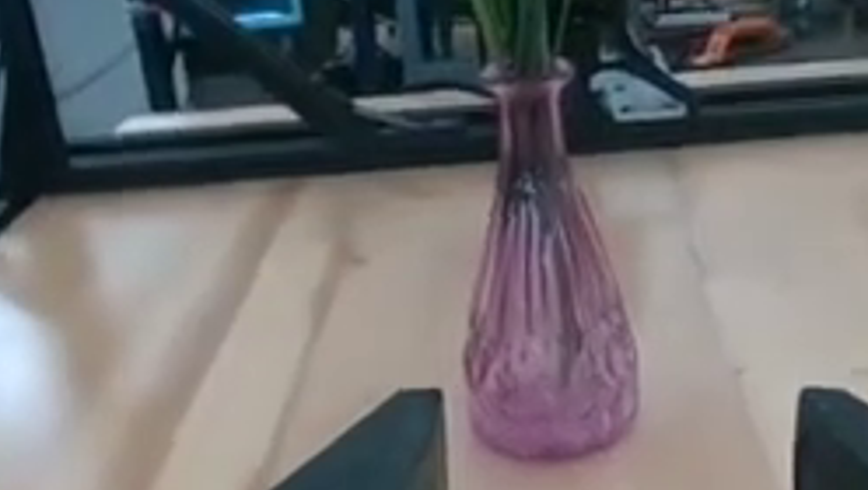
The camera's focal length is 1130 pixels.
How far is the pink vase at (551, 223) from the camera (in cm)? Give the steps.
Actual size ≈ 14.4 cm
Edge pixels: (551, 75), (551, 456)
Apparent size = 456 - 75 = 381 px
Depth = focal length × actual size / apparent size = 1130 × 14.4 / 381 = 42.7 cm
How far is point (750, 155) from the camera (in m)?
0.731
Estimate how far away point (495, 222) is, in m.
0.428
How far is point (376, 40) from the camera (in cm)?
276.0
